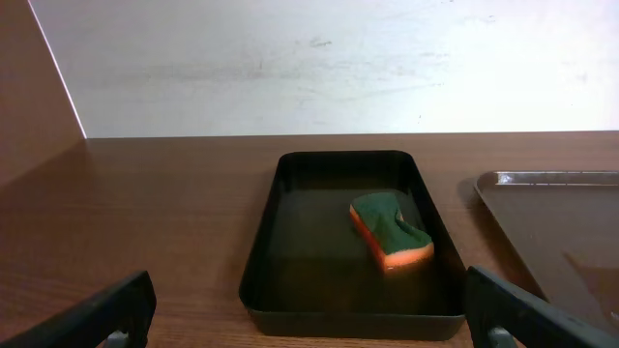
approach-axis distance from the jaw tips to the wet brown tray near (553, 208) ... 258 millimeters
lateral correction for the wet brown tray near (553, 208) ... right
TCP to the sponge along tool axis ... 175 millimeters
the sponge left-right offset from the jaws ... right 89 millimeters
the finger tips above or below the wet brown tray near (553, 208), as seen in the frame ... below
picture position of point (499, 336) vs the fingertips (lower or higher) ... lower
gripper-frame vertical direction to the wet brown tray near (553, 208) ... down
